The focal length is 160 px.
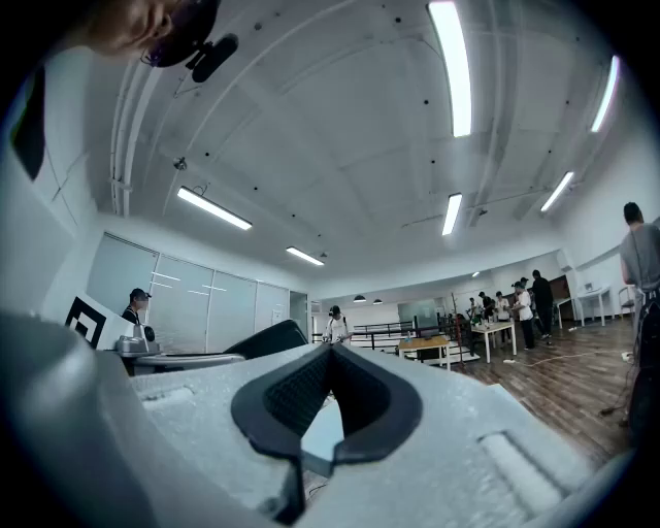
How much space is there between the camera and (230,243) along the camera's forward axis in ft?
9.858

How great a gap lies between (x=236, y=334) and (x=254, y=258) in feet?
5.779

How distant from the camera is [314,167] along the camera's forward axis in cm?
222.2

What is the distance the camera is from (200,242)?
2425 millimetres

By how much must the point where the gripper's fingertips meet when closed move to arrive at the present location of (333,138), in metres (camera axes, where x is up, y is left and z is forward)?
(1.800, 0.002, 1.679)

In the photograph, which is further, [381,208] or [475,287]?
[475,287]

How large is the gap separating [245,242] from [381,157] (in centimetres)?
328.3

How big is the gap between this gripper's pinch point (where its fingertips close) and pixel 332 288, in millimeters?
4797

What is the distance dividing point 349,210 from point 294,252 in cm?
146.3

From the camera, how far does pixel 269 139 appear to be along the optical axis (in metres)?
1.711

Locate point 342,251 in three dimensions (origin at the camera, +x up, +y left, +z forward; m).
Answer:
(0.473, -0.282, 5.018)

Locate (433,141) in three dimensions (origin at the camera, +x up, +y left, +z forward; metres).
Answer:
(1.805, -1.445, 1.669)

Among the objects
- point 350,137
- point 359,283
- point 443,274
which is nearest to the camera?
point 350,137

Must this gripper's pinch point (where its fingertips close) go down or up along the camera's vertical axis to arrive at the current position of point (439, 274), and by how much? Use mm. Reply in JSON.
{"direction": "down", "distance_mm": 180}

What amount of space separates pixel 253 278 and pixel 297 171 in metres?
2.444

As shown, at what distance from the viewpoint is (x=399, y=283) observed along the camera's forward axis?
394.7 centimetres

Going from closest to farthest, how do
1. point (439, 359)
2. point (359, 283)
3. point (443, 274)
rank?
point (439, 359)
point (443, 274)
point (359, 283)

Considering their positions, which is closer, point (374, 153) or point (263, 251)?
point (374, 153)

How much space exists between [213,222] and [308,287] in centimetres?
328.6

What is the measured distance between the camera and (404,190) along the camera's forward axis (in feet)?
8.704

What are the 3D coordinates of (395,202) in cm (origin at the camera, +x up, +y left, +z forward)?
(131.3, -127.4, 297.9)

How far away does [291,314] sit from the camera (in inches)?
181.82

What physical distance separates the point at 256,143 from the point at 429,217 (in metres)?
3.775

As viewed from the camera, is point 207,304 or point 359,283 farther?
point 359,283

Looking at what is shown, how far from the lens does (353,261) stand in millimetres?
4781

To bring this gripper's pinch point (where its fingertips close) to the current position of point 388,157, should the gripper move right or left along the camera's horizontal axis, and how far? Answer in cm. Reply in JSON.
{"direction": "right", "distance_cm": 83.8}

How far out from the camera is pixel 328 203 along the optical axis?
3.026 m
